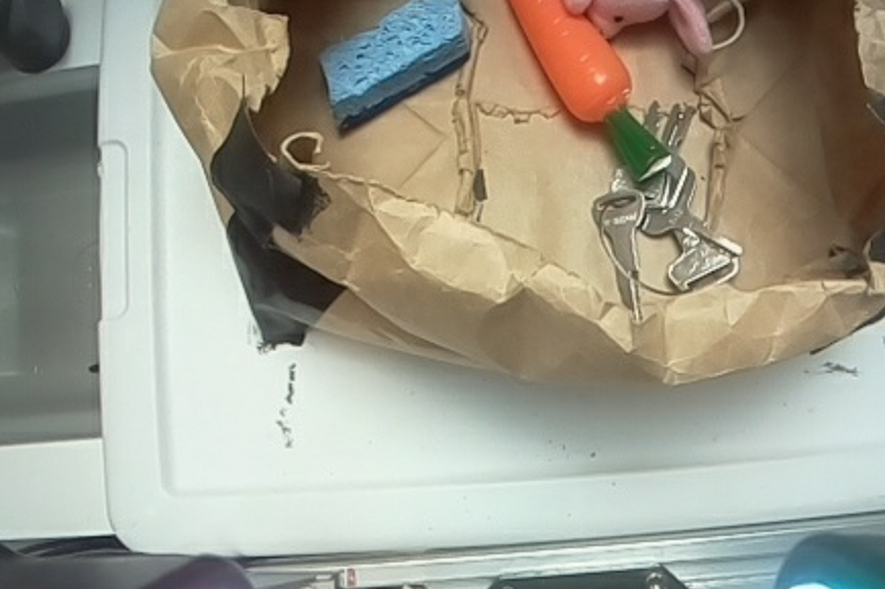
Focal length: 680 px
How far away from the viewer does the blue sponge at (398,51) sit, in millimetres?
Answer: I'd estimate 287 mm.
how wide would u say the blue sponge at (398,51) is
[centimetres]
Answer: The blue sponge at (398,51): about 3.3 cm.
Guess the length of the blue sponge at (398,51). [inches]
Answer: I'd say 2.8 in.
